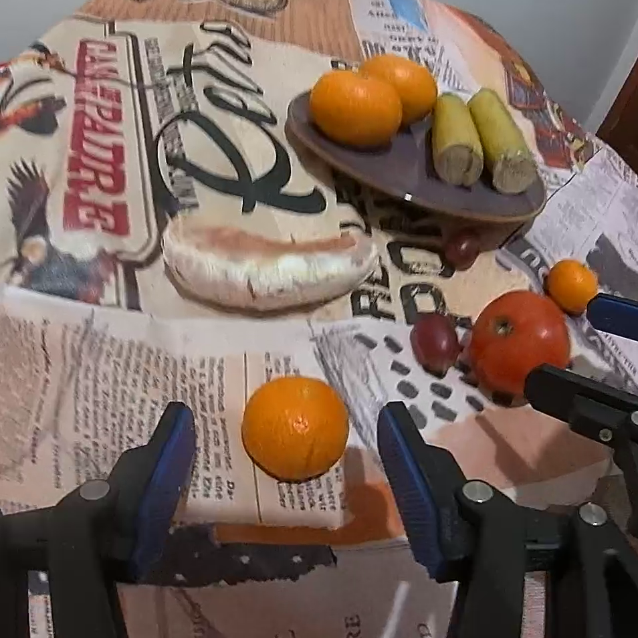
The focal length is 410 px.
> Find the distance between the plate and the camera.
25.3 cm
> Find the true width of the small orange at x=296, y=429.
3.6 cm
